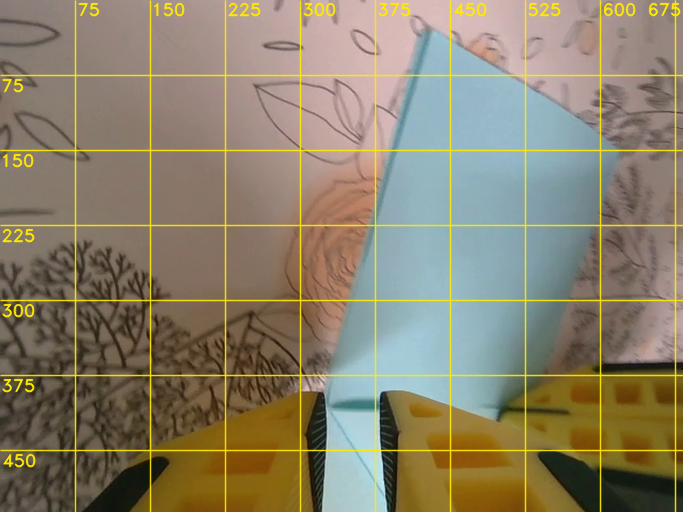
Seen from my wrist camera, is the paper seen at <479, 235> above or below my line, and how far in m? up by 0.025
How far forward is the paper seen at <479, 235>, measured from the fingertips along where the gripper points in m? 0.042
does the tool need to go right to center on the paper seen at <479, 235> Yes.
